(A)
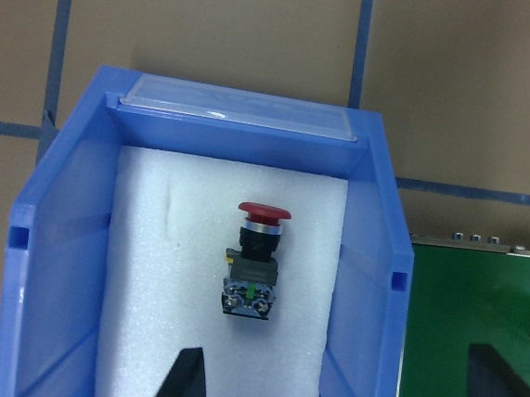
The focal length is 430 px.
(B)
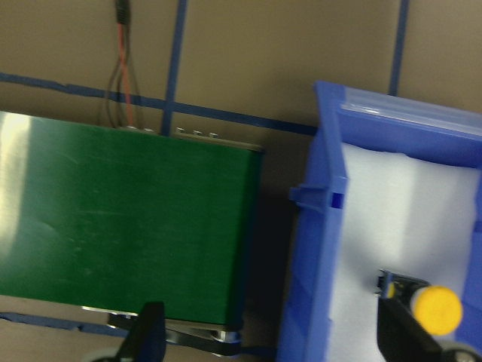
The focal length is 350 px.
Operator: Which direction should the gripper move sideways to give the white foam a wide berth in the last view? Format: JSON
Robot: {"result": "left"}
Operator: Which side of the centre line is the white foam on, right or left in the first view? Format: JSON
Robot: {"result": "left"}
